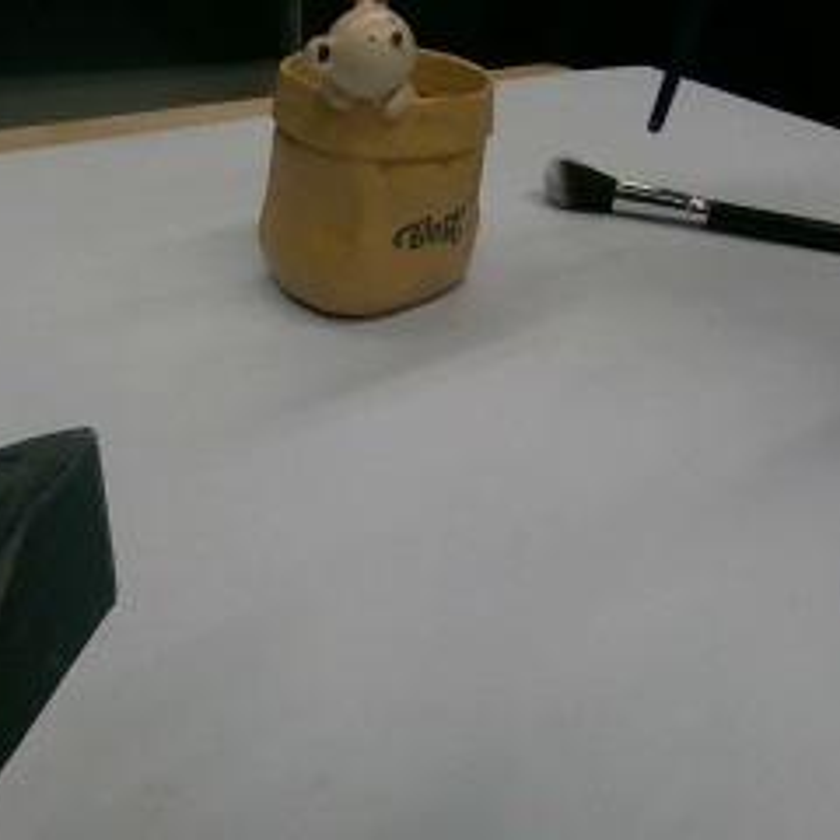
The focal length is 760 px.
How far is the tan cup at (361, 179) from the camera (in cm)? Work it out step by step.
Real span ~ 7.5 cm
Edge pixels: (269, 169), (478, 193)
Span in pixels = sqrt((478 - 269)**2 + (193 - 169)**2) = 210 px
Depth = focal length * real span / span in pixels = 760 * 7.5 / 210 = 27.1 cm
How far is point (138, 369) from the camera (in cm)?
24.6
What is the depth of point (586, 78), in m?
0.589
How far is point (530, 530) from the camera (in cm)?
20.3
